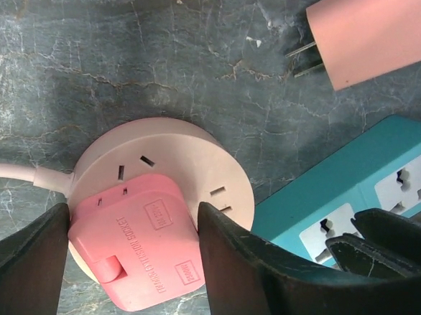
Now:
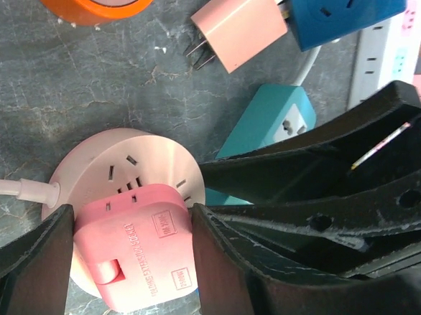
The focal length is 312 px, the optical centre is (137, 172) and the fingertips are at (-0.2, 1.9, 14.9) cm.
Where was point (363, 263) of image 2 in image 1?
out of view
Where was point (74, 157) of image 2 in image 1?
[104, 140]
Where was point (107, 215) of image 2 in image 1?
[98, 210]
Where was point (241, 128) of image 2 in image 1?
[334, 162]
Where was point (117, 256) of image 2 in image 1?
[115, 252]
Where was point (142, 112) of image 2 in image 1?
[209, 109]
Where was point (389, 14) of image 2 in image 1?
out of view
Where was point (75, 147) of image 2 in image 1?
[117, 126]
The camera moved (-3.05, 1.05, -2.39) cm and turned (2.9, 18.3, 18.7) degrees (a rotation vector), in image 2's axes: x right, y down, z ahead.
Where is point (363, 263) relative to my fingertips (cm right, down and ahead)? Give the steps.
Same point in image 1: out of view, so can't triangulate
Estimated depth: about 13.1 cm
Right of the camera: about 9.7 cm
Down from the camera: about 3.9 cm
From the fingertips = (right, down, depth) - fingertips = (9.7, 3.9, 13.1) - (-0.2, 1.9, 14.9) = (9.9, 2.0, -1.8) cm
If I closed now, would that point be between the fingertips? no
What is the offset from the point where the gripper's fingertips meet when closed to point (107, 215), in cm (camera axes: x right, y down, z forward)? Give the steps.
Same point in image 1: (98, 210)
Lens distortion: small
Corrected for the turn = (98, 210) rotated by (-2.9, -18.3, -18.7) degrees = (9, 259)
Shift in x = 9 - 107 = -98 px
Pixels from centre = 9 - 137 = -128 px
Depth = (focal length * move right - pixels from centre * move ahead) / shift = (312 * (-3.05) - (-128) * (-2.39)) / (-98) = (-951.6 - 305.92) / (-98) = -1257.52 / (-98) = 12.8 cm
Right of the camera = (x - centre x) * depth / focal length = (107 - 137) * 12.8 / 312 = -1.2 cm
Down from the camera = (y - centre y) * depth / focal length = (215 - 172) * 12.8 / 312 = 1.8 cm
From the fingertips = (right, down, depth) - fingertips = (-1.2, 1.8, 12.8) - (-0.2, 1.9, 14.9) = (-1.0, -0.1, -2.1) cm
If I closed now, would that point be between the fingertips? maybe
